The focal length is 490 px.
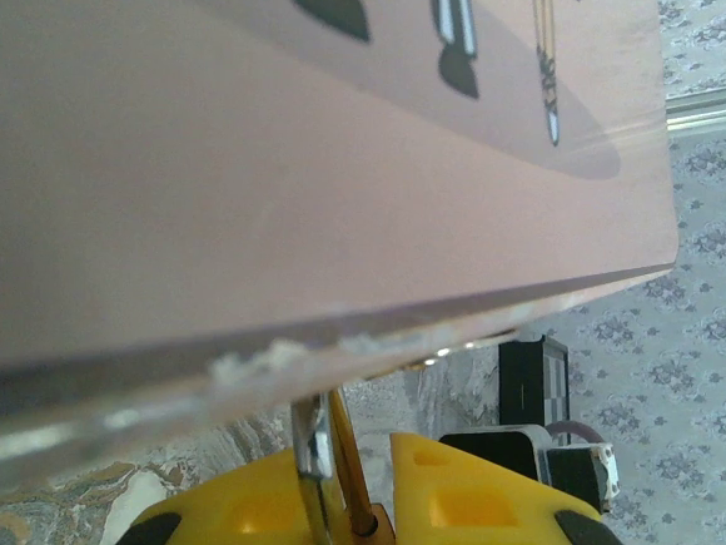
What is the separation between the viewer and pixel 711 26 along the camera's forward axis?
1.798 feet

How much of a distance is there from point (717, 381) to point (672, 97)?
384 millimetres

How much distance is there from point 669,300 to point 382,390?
1.876 feet

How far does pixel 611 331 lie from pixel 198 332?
732 millimetres

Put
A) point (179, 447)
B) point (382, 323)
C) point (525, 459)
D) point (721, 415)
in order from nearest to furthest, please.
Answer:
point (382, 323) < point (179, 447) < point (525, 459) < point (721, 415)

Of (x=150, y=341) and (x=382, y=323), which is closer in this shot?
(x=150, y=341)

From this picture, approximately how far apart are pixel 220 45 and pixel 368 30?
2.6 centimetres

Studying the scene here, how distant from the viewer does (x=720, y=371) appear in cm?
61.2

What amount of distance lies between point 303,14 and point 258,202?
0.024 metres

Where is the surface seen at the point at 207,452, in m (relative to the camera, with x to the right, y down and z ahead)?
(-0.046, 0.053, 0.145)

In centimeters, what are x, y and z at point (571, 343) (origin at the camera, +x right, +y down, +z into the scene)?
(29.7, 10.2, 70.0)

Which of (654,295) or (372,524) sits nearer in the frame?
(372,524)

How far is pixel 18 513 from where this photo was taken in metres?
0.099

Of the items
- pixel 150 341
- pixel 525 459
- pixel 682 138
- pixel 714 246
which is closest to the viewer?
pixel 150 341

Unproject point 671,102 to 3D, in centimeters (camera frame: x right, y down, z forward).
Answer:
(43.1, -23.8, 68.1)

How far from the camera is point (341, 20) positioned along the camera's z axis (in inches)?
2.48

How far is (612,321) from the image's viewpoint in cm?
68.3

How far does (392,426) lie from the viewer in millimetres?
257

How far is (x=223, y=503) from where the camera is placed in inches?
2.49

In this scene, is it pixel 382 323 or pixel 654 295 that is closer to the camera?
pixel 382 323

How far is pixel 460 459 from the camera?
7.4 centimetres

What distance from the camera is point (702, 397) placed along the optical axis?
0.615 metres

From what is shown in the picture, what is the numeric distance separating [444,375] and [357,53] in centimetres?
29.1
